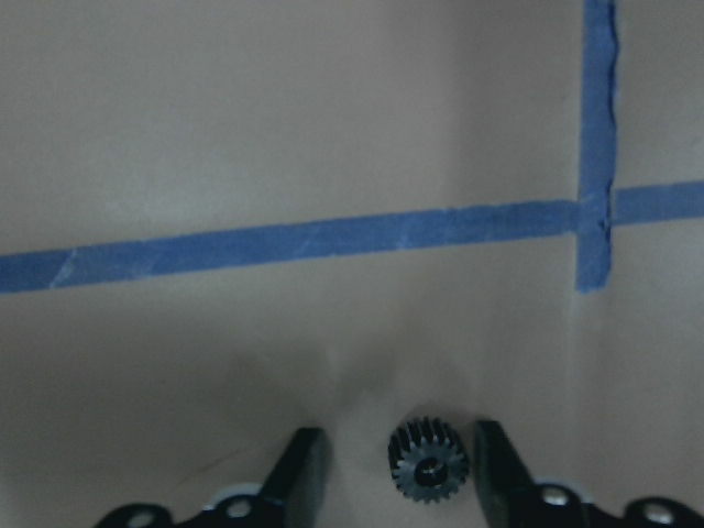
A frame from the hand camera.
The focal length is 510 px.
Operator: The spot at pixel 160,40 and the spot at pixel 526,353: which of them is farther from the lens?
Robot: The spot at pixel 526,353.
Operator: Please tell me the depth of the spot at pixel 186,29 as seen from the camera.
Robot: 11.9 centimetres.
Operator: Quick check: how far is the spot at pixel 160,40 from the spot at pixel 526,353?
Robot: 12.6 centimetres.
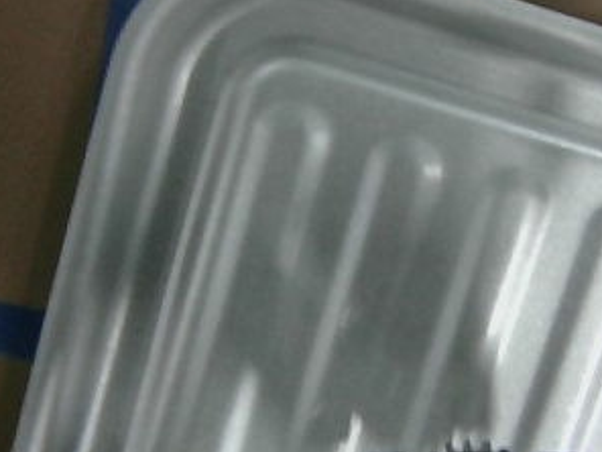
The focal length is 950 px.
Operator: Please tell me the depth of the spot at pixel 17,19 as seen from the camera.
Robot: 19.2 centimetres.
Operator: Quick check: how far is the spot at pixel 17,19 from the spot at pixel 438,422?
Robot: 11.9 centimetres.
